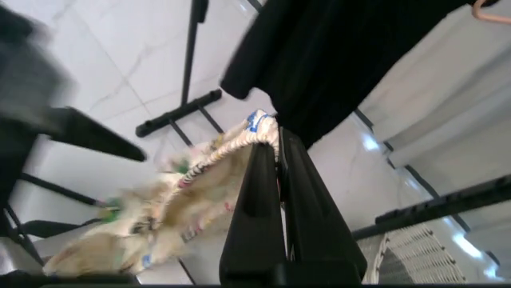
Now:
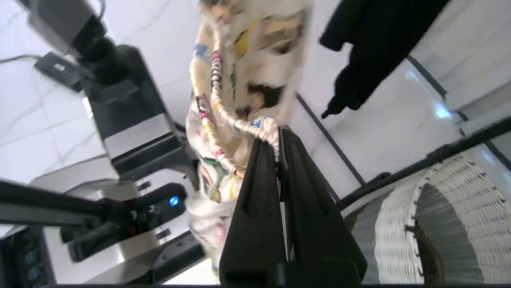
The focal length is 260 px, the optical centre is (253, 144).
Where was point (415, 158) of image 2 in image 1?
[353, 195]
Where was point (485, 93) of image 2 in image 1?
[406, 126]
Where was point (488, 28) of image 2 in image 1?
[402, 66]
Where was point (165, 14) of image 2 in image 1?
[55, 43]
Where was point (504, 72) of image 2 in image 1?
[420, 107]
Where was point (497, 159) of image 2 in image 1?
[421, 186]
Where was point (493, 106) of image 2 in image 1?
[414, 138]
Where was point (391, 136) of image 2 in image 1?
[329, 174]
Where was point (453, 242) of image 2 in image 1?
out of view
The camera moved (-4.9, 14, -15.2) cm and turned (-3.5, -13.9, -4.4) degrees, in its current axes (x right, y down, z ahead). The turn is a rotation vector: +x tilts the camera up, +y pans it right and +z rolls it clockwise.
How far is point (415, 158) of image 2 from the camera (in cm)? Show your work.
Match in image 1: (353, 195)
Lens distortion: small
With the camera's turn undone = (353, 195) rotated by (3.5, 13.9, 4.4) degrees = (428, 195)
Parallax in y = 195 − 158 = 37 px
Pixels from centre = 195 − 144 = 51 px
Depth = (focal length × move down − pixels from centre × move ahead) / parallax = (260 × 14 − 51 × (-15.2)) / 37 = (3640 − (-775.2)) / 37 = 4415.2 / 37 = 119.3 cm
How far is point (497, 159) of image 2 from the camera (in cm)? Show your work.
Match in image 1: (421, 186)
Lens distortion: small
With the camera's turn undone = (421, 186) rotated by (3.5, 13.9, 4.4) degrees = (522, 195)
Parallax in y = 195 − 159 = 36 px
Pixels from centre = 195 − 144 = 51 px
Depth = (focal length × move down − pixels from centre × move ahead) / parallax = (260 × 14 − 51 × (-15.2)) / 36 = (3640 − (-775.2)) / 36 = 4415.2 / 36 = 122.6 cm
